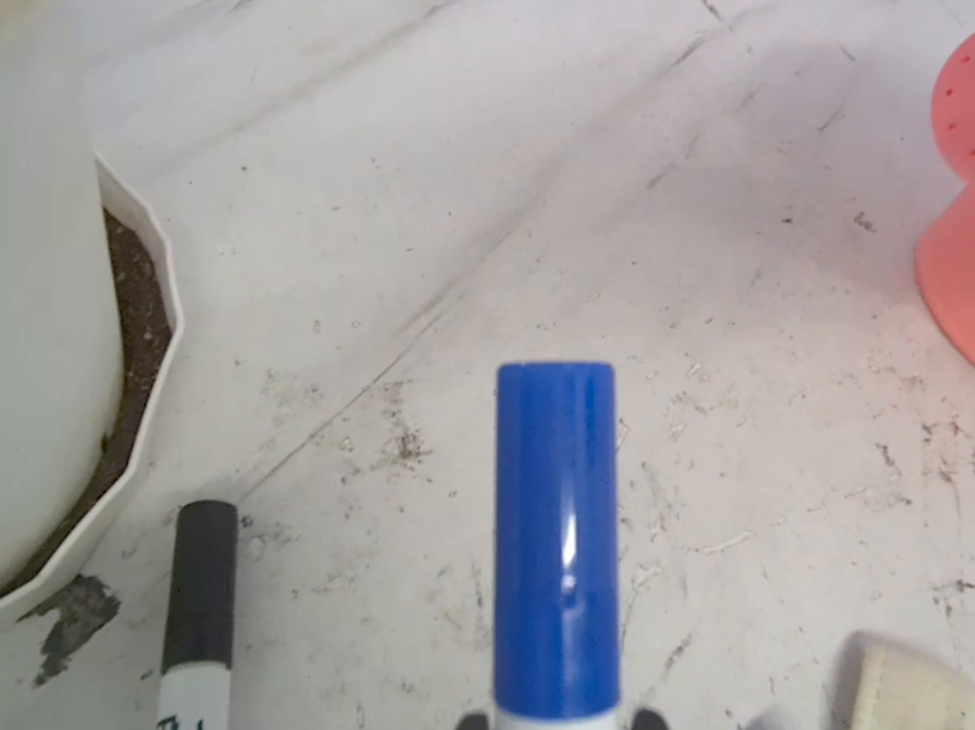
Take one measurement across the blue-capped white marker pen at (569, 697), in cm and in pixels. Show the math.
Physical size ≈ 1.2 cm
Opposite edges: (495, 698), (618, 697)
Apparent size = √((618 - 495)² + (698 - 697)²) = 123 px
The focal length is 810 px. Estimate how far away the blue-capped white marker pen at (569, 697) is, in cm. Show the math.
Depth = focal length · physical size / apparent size = 810 · 1.2 / 123 = 7.9 cm
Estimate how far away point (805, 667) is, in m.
0.215
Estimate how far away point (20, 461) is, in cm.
15.4
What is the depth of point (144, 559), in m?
0.189
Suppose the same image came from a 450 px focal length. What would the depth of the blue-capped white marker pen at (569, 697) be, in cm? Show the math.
Depth = focal length · physical size / apparent size = 450 · 1.2 / 123 = 4.4 cm
